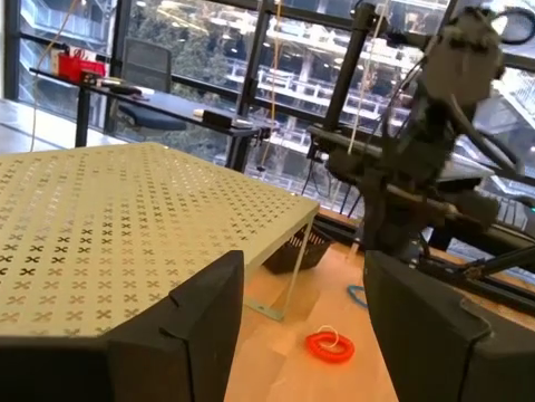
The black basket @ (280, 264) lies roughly 436 millimeters from the fingertips.
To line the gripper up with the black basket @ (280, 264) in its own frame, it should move 4 millimeters to the right and 212 millimeters down.
